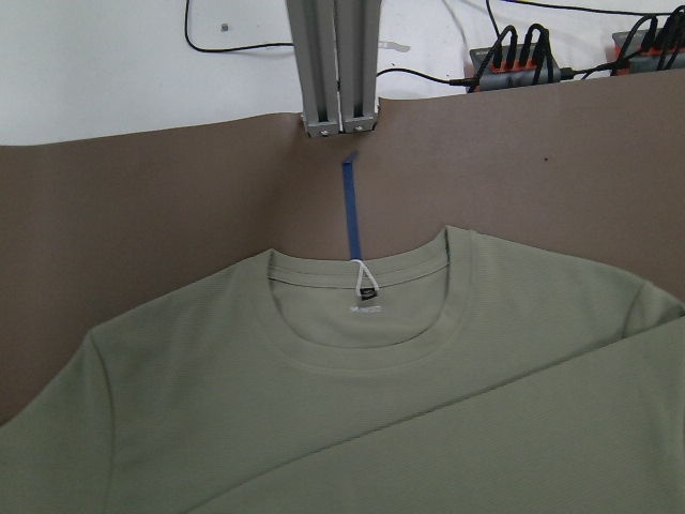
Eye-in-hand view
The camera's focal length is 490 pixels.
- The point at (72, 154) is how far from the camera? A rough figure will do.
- Roughly 48 cm.
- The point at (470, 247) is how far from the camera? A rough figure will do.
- Roughly 44 cm.
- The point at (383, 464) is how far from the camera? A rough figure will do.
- Roughly 39 cm.
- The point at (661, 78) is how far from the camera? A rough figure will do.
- Roughly 48 cm.
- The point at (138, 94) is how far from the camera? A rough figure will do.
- Roughly 62 cm.
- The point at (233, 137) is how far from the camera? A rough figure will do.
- Roughly 48 cm.
